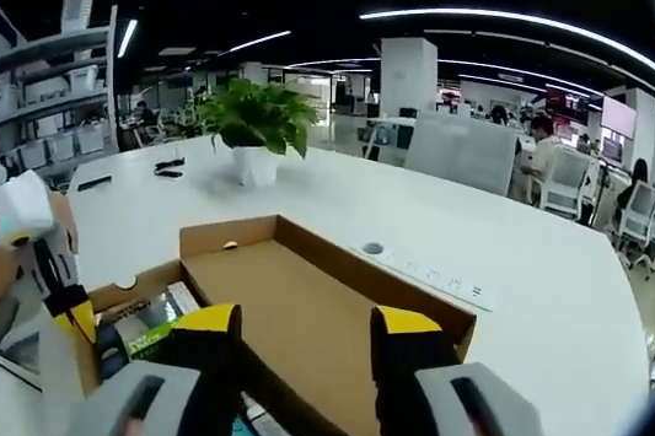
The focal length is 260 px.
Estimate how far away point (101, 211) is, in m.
0.60
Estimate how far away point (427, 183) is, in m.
0.83
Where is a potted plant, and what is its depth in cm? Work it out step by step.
Location: (254, 125)
Edge pixels: (228, 146), (306, 96)
Apparent size = √((306 − 228)² + (146 − 96)²) = 93 px
Physical size ≈ 26.7 cm
Depth = focal length × physical size ÷ apparent size = 260 × 26.7 ÷ 93 = 74.6 cm
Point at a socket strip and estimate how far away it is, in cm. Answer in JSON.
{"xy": [431, 274], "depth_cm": 38.7}
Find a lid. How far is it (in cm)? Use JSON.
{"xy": [307, 303], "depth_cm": 25.4}
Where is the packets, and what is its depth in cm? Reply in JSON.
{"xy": [149, 327], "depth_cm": 20.9}
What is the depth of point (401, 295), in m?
0.25
